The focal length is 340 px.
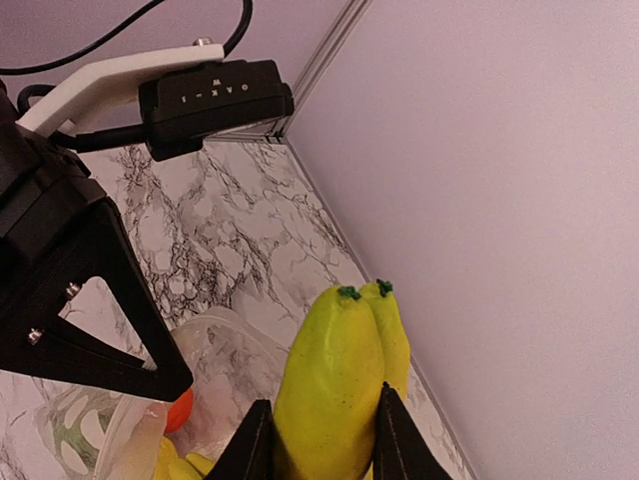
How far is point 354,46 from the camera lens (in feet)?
2.07

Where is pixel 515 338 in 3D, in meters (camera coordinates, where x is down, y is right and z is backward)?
(0.157, 0.318, -0.455)

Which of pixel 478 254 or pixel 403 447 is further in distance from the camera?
pixel 478 254

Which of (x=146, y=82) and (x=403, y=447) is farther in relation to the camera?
(x=146, y=82)

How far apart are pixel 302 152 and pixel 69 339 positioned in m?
0.71

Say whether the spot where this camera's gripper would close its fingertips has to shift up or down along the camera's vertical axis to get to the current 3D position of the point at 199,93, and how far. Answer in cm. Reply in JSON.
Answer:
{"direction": "up", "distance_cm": 9.6}

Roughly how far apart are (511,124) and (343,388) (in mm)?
503

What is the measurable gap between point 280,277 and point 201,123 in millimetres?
451

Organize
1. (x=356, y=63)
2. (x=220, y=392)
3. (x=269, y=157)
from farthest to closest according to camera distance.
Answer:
1. (x=269, y=157)
2. (x=356, y=63)
3. (x=220, y=392)

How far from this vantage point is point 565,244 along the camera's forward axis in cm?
39.2

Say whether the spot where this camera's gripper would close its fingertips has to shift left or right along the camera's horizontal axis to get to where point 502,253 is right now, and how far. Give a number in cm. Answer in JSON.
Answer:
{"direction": "right", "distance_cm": 28.9}

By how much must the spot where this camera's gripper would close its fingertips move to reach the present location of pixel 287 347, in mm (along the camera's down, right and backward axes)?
(104, -36, -377)

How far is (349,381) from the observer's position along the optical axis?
0.250 feet

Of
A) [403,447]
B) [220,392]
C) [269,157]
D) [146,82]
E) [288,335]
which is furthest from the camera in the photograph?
[269,157]

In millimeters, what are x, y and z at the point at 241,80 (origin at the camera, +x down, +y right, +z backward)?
(-51, -23, -103)

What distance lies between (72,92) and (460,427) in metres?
0.68

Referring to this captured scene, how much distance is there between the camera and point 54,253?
0.08 m

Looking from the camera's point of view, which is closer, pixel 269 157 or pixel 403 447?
pixel 403 447

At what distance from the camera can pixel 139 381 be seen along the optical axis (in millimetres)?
110

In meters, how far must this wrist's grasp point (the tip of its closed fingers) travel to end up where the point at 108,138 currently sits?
0.11

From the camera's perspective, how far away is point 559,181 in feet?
1.28

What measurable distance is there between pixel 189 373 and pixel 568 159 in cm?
50.3

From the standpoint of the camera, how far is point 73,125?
0.09 meters

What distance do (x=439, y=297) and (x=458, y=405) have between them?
205 millimetres

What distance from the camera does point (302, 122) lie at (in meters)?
0.76

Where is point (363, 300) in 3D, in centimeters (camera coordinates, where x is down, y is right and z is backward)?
(1.6, 1.3, -8.7)

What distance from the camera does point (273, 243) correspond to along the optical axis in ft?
1.88
